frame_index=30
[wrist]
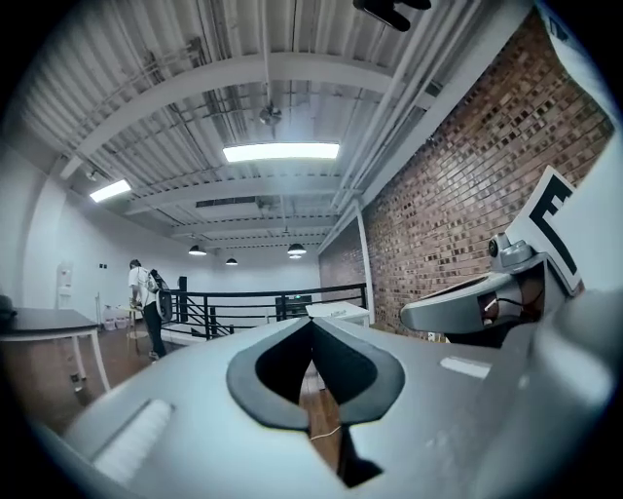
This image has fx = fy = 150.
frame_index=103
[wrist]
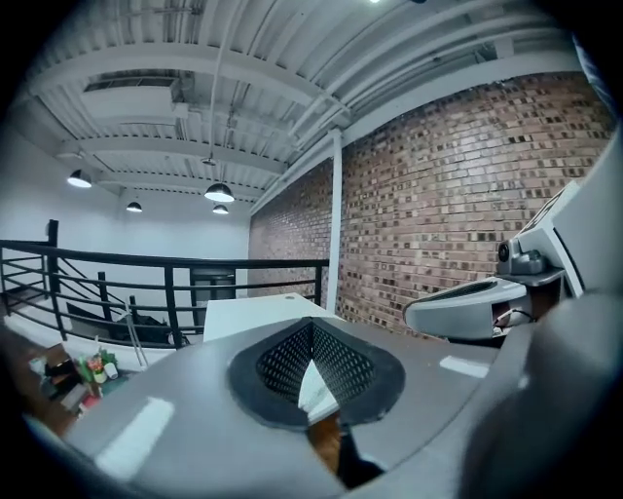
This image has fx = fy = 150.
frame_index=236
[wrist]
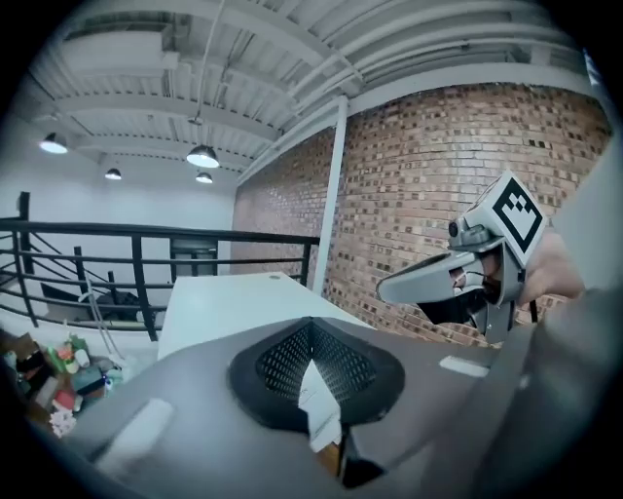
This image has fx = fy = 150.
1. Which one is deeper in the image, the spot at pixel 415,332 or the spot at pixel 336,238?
The spot at pixel 336,238
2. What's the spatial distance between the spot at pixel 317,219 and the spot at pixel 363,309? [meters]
1.07 metres
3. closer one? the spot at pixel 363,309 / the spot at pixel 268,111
The spot at pixel 363,309
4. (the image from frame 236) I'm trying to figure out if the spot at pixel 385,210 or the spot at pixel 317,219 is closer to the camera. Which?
The spot at pixel 385,210
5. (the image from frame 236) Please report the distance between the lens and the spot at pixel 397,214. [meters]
1.01 metres
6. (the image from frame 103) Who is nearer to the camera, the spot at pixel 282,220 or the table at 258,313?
The table at 258,313
